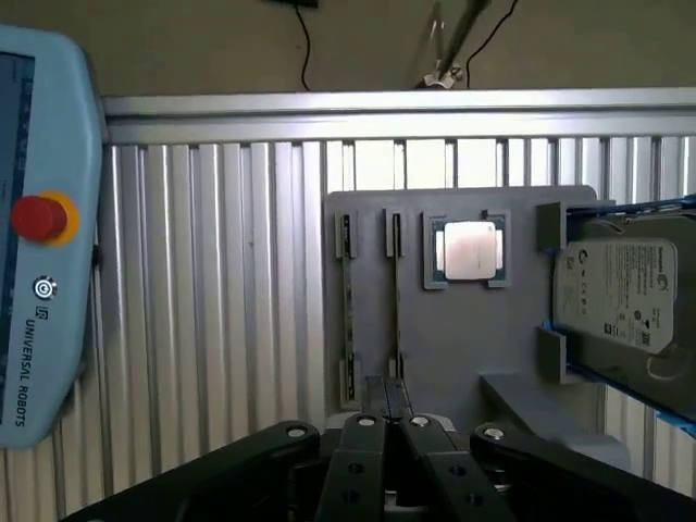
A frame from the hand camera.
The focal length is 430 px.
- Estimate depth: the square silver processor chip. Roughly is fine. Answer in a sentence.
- In camera coordinates, the square silver processor chip has a depth of 312 mm.
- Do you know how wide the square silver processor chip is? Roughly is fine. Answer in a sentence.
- For the square silver processor chip, the width is 43 mm.
